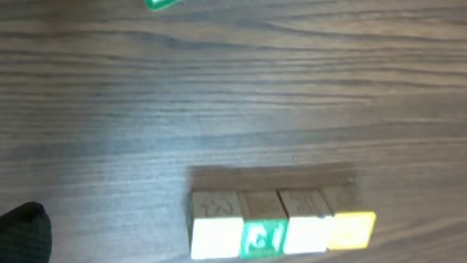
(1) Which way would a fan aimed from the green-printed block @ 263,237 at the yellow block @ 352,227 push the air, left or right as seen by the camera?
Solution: right
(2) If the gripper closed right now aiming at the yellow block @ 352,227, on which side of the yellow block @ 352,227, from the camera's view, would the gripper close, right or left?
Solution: left
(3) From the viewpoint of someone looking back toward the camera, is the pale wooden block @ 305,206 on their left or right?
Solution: left
